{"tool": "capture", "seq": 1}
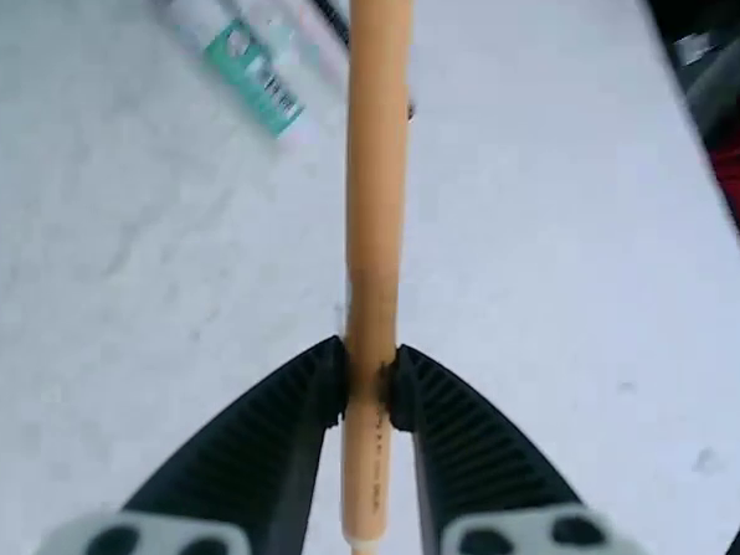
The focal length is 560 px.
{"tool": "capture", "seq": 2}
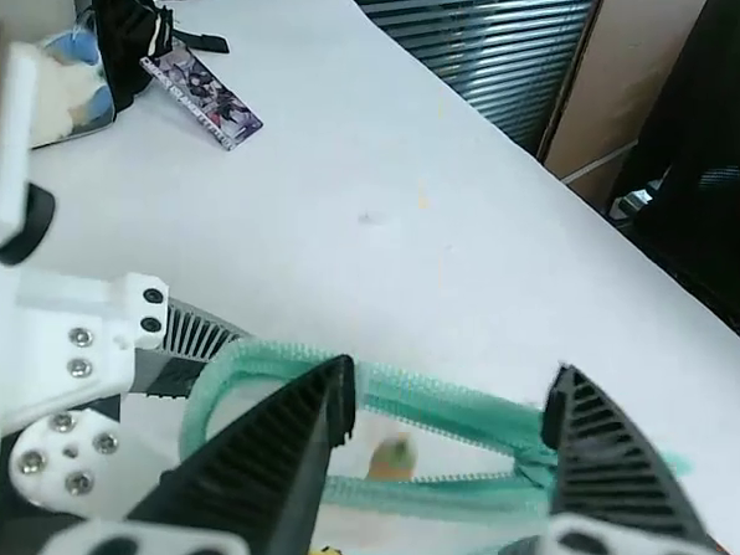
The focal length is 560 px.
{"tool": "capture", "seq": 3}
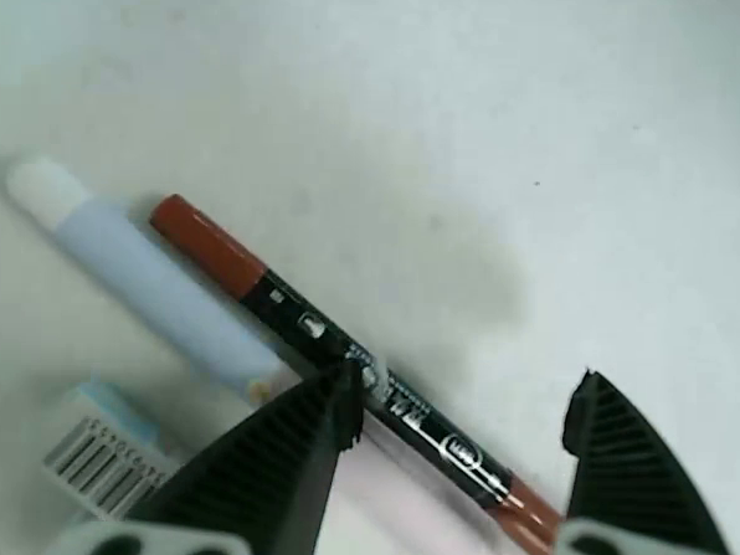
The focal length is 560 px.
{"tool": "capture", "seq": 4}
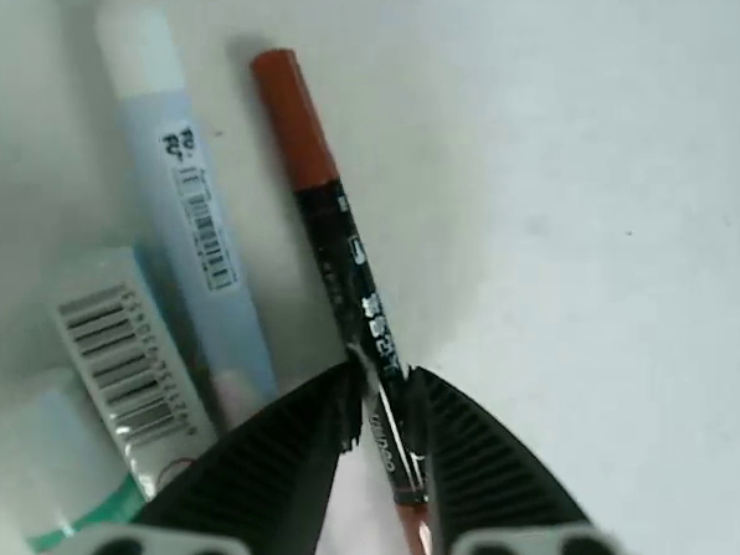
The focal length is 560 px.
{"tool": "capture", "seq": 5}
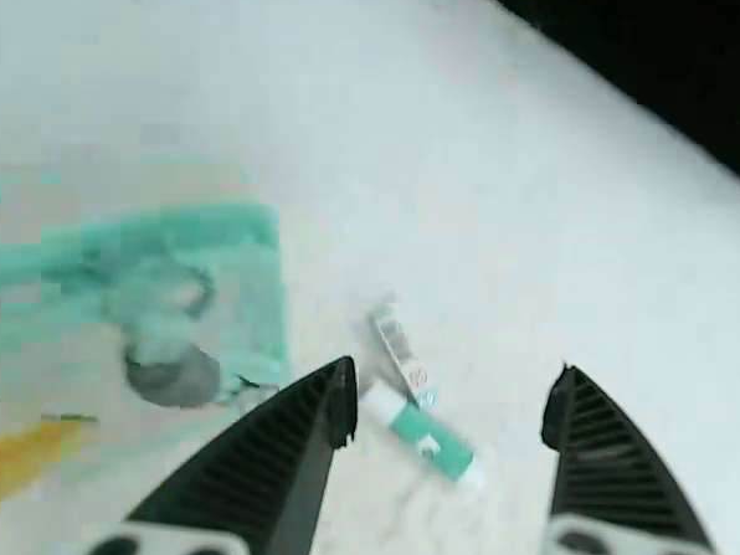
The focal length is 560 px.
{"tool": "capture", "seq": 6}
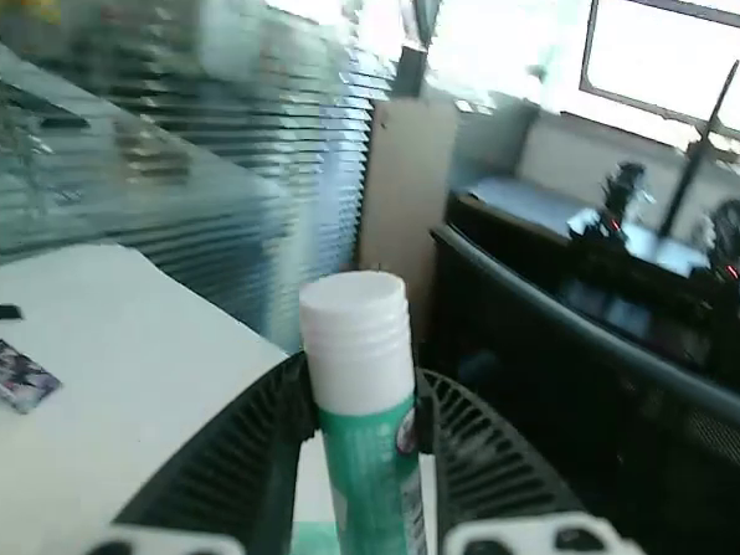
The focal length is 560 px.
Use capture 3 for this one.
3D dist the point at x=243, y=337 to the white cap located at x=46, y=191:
5 cm
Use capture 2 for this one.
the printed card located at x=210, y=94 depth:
49 cm
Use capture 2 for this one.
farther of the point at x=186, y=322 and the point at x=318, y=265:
the point at x=318, y=265
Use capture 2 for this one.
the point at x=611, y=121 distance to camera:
132 cm
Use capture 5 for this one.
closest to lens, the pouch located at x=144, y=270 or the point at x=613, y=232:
the pouch located at x=144, y=270
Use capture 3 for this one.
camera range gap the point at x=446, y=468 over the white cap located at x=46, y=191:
2 cm
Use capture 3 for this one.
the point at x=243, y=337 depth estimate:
14 cm
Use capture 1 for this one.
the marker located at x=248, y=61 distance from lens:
28 cm
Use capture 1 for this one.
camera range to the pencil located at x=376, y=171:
11 cm
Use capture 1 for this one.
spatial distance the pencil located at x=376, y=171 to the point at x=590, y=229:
34 cm
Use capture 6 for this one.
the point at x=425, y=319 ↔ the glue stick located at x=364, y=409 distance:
163 cm
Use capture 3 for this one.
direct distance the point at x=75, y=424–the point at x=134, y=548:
6 cm
